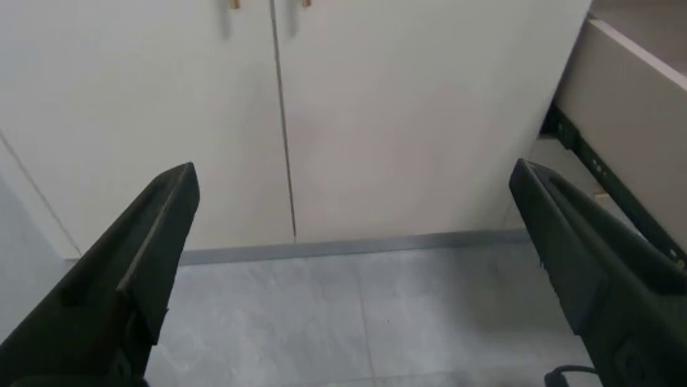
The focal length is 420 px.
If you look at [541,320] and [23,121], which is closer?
[23,121]

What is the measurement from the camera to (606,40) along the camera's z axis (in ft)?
1.85

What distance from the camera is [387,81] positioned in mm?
604

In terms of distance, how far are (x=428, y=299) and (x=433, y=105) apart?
1.421ft

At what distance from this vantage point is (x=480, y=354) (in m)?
0.81

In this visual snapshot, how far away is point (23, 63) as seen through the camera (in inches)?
20.25

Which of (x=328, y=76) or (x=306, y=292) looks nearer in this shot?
(x=328, y=76)

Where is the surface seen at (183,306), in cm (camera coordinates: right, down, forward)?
(-33.4, 23.4, 86.1)

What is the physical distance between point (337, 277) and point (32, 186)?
1.933 feet

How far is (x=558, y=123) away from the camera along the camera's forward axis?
68.2cm

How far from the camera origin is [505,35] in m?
0.58

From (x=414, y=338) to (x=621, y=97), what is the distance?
0.54 m

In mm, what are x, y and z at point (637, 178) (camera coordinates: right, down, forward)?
(370, -19, 538)

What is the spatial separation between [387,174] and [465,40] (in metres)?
0.25

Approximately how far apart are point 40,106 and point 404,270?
0.73 metres

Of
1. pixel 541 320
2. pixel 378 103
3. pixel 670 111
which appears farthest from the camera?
pixel 541 320

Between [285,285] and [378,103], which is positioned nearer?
[378,103]

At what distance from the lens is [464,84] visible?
24.53 inches

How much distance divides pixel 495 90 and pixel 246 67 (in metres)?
0.37

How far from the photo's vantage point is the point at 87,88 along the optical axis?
550 millimetres

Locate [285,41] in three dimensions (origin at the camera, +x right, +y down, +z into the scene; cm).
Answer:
(-7.6, -19.8, 54.4)

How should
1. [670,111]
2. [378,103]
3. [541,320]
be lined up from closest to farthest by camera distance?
1. [670,111]
2. [378,103]
3. [541,320]

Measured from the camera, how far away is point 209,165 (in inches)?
26.48
